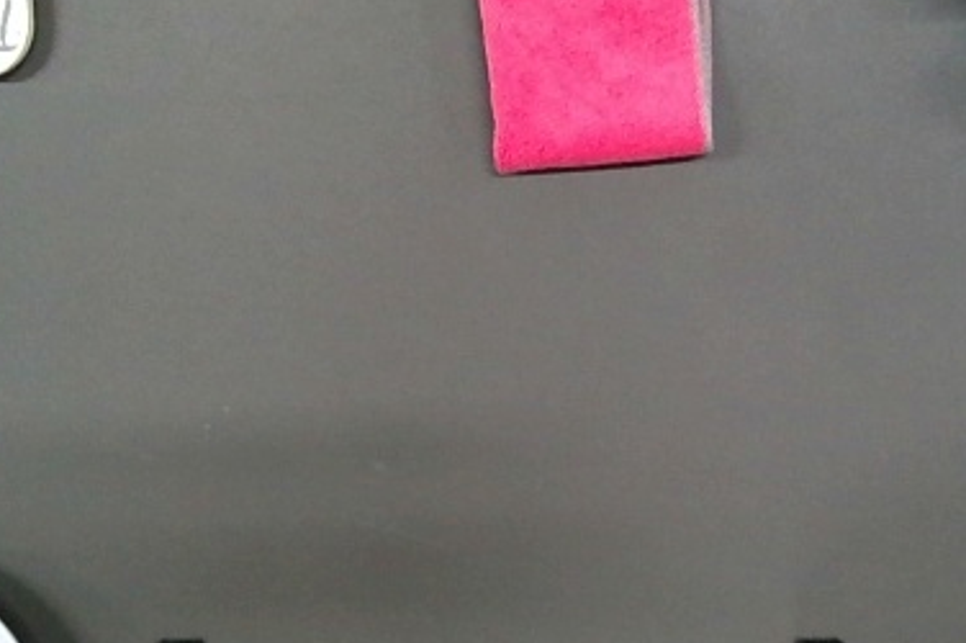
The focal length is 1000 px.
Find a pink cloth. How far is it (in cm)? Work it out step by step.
Location: (594, 37)
Opposite edges: (489, 62), (707, 43)
Apparent span = sqrt((707 - 489)**2 + (62 - 43)**2) = 219 px
Physical span ~ 11.8 cm
Depth = focal length * physical span / apparent span = 1000 * 11.8 / 219 = 53.9 cm
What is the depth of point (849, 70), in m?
0.55
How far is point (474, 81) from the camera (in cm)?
56.6
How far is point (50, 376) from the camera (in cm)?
62.6
